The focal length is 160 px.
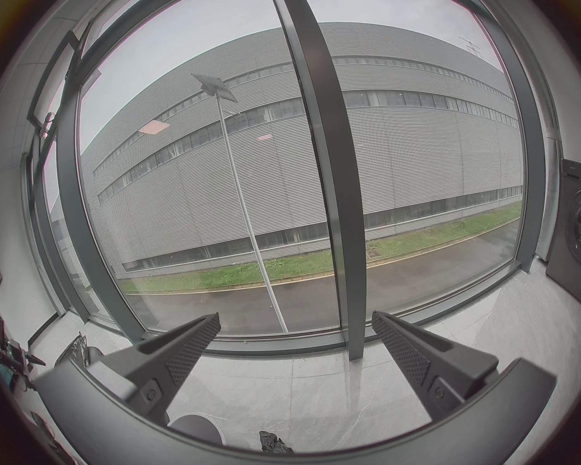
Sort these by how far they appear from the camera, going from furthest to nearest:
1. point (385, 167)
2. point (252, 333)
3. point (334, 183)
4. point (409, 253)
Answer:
point (252, 333) > point (409, 253) > point (385, 167) > point (334, 183)

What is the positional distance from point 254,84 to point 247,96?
5.3 cm

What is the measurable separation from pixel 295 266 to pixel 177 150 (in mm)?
652

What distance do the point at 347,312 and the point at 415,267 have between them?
0.422 m

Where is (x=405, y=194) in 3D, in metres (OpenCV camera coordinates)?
(0.441, -0.146, 0.536)

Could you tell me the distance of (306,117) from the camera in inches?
18.13

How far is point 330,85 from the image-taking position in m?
0.295

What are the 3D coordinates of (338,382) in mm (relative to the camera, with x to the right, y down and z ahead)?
(197, 619, 515)

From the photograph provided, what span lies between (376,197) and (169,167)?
0.809 m

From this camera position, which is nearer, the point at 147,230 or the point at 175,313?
the point at 147,230

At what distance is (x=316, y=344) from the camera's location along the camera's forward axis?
2.227 feet

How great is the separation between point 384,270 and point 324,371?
519 mm

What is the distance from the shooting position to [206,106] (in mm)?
460

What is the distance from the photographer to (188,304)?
0.754m

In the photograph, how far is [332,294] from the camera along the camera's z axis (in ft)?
2.223

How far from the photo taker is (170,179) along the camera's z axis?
1.815ft

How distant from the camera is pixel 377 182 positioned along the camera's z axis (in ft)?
1.737

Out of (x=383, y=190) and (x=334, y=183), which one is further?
(x=383, y=190)

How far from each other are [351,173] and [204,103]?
1.872 ft

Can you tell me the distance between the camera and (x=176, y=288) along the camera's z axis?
0.724 metres

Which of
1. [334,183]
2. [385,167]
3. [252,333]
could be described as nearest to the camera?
[334,183]

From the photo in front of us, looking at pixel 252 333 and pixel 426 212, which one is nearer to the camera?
pixel 426 212

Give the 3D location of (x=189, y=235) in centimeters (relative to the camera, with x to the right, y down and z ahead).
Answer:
(-42.7, 1.1, 62.5)
